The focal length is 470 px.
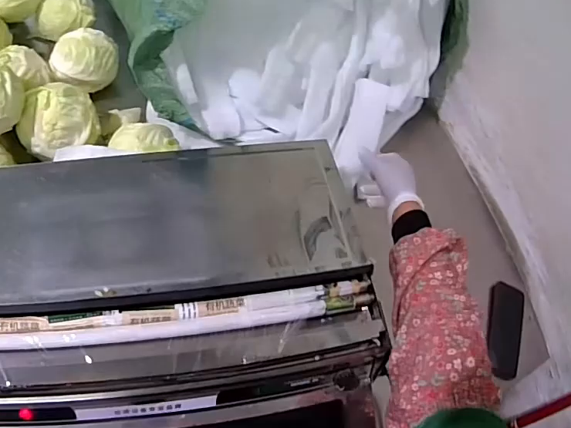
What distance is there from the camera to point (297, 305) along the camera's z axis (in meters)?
0.484

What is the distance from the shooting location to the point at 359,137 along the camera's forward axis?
726 millimetres

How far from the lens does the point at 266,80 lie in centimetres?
64.6

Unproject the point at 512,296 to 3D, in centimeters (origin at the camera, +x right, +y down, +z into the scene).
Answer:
(41.8, 13.9, 76.4)

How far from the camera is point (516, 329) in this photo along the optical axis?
738 mm

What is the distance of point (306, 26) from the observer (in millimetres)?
646

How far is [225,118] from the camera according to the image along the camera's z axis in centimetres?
67.3

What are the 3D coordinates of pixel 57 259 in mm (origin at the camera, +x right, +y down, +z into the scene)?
(-225, 46, 429)

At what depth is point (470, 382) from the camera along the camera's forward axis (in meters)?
0.362

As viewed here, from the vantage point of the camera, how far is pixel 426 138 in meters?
0.940

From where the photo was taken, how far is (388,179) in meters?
0.596
